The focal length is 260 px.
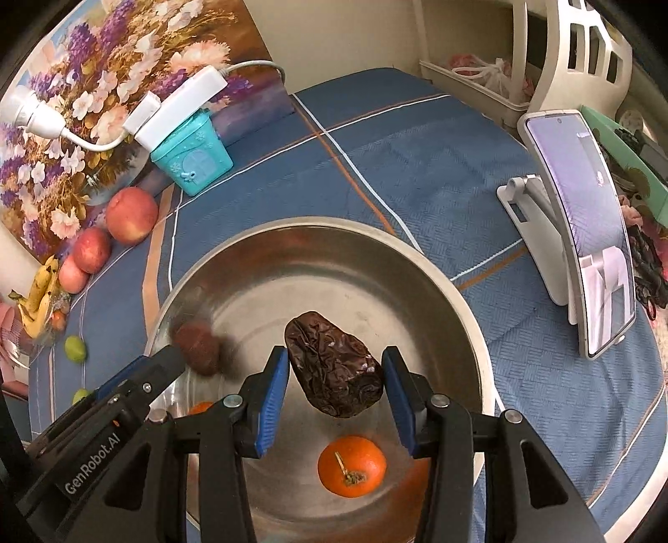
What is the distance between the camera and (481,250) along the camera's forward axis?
6.33 inches

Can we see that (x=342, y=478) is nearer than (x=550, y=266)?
Yes

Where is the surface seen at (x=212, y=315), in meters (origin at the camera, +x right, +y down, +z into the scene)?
(-0.096, 0.023, 0.187)

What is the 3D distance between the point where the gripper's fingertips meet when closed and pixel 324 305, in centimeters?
5.1

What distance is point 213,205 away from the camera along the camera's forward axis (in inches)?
9.71

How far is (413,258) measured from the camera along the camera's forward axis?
0.447 ft

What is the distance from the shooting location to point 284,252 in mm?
179

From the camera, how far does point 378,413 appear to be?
0.138 metres

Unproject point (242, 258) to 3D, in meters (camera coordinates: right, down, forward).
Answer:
(-0.067, -0.021, 0.181)

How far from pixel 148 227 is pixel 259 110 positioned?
0.708 ft

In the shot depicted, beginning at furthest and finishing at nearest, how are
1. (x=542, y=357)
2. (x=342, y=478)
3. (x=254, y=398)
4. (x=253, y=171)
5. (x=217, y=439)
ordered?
(x=253, y=171), (x=542, y=357), (x=342, y=478), (x=254, y=398), (x=217, y=439)

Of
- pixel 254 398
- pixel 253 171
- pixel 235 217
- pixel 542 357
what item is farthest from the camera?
pixel 253 171

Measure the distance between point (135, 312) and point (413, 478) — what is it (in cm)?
29.3

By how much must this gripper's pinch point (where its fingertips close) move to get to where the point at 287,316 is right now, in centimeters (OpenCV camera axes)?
(-3.4, -1.6, 4.8)

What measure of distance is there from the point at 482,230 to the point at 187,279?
0.227 metres

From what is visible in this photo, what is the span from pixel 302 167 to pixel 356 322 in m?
0.169

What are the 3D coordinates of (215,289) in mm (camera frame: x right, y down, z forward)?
(-92, 2, 185)

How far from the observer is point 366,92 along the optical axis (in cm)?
28.7

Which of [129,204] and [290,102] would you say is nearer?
[129,204]

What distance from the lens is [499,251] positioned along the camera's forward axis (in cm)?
15.7

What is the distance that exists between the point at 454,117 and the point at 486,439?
31.2 centimetres

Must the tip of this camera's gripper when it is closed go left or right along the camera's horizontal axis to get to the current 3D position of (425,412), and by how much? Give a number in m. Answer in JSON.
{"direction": "right", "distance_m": 0.028}

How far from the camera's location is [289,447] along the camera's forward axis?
0.141 metres

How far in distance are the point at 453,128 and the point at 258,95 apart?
0.251 metres

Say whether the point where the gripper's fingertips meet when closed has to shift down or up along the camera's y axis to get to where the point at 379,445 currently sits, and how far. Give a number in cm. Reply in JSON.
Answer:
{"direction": "down", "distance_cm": 5.8}

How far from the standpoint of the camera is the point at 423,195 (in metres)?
0.190
